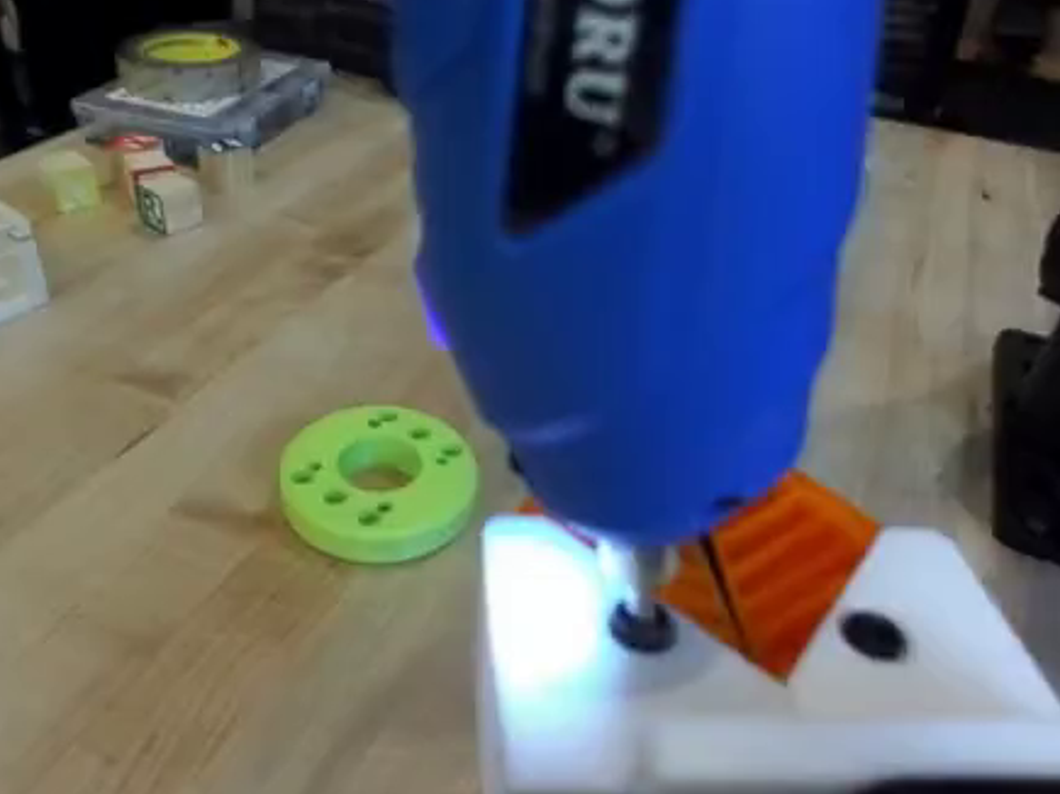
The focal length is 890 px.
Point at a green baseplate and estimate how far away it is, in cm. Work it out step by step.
Location: (376, 476)
Edge pixels: (281, 484), (476, 484)
Apparent span = 476 - 281 = 195 px
Physical span: about 8.5 cm
Distance from the camera = focal length * physical span / apparent span = 890 * 8.5 / 195 = 38.8 cm
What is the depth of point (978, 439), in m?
0.468
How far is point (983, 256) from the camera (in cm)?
63.8
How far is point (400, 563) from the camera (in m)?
0.375
